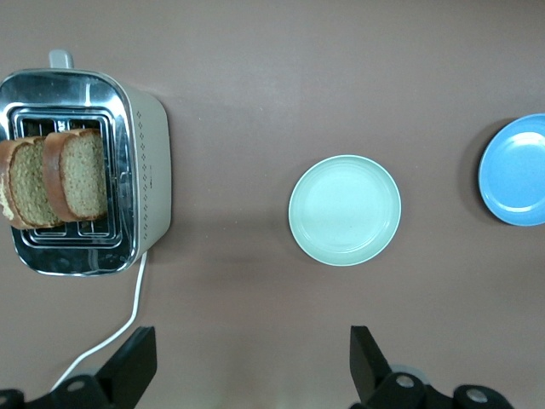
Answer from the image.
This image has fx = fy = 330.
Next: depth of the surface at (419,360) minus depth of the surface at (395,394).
Roughly 570 mm
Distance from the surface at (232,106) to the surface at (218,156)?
Roughly 87 mm
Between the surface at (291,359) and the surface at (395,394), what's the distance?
Roughly 609 mm
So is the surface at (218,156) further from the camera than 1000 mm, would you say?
No
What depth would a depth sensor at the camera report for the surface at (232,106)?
Roughly 553 mm
